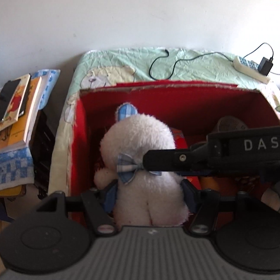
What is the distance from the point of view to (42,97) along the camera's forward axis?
38.0 centimetres

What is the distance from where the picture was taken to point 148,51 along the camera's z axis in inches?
19.66

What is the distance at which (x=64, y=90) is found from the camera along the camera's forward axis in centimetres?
62.5

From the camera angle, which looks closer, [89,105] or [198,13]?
[89,105]

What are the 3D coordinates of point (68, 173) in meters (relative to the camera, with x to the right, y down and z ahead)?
(-0.062, 0.028, 0.126)

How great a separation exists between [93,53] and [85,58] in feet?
0.131

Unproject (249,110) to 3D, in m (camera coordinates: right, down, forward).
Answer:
(0.202, -0.057, 0.244)

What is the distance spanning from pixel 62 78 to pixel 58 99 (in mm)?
120

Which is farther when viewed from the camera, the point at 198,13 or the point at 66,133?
the point at 198,13

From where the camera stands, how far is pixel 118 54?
18.86 inches

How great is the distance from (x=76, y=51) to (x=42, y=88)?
8.17 inches

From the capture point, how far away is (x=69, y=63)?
526 millimetres

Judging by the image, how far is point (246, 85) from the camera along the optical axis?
0.438 m

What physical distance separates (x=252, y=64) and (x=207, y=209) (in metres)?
0.661

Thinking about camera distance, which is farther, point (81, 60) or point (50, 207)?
point (81, 60)

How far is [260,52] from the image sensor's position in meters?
0.482

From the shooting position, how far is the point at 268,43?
0.438 meters

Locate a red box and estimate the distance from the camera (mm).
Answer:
(170, 101), 217 mm
